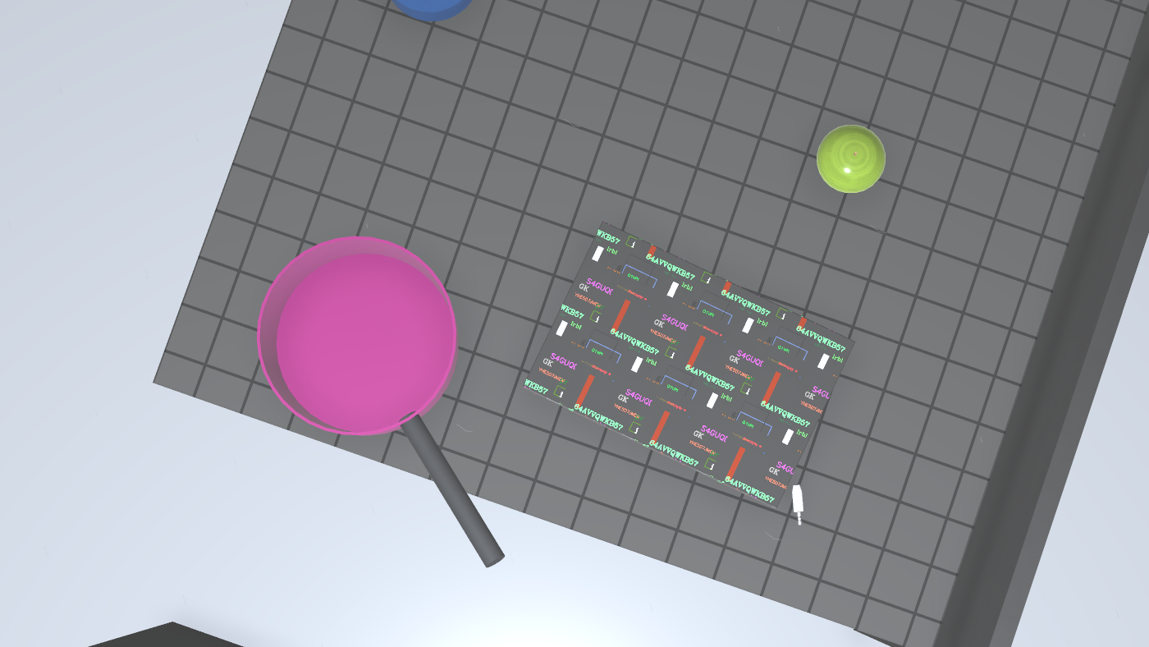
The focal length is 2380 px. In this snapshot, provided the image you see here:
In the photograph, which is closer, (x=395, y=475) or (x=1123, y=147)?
(x=1123, y=147)

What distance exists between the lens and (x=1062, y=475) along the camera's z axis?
7.566 feet

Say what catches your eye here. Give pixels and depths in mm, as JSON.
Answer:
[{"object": "plug", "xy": [798, 502], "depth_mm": 2476}, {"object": "box", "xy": [688, 364], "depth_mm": 2445}]

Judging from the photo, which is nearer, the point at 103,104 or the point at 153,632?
the point at 153,632

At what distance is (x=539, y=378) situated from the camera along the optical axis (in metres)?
2.444

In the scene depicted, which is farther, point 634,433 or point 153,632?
point 153,632

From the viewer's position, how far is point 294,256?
2.505 metres

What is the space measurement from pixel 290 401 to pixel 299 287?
0.441ft

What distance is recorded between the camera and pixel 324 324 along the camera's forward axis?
2.496 m

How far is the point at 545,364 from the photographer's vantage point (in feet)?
8.022

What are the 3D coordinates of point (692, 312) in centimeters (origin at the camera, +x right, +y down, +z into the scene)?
(12.1, -1.1, 244.9)

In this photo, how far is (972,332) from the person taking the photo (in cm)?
250.0

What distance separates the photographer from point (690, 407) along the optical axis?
2442mm

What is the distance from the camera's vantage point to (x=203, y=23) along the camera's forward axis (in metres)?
3.353

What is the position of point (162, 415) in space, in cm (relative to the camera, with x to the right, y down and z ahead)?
(-57.3, 12.8, 331.1)

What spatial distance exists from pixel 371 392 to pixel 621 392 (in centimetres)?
26.5

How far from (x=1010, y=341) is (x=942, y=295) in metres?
0.086

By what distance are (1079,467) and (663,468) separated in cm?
102.1
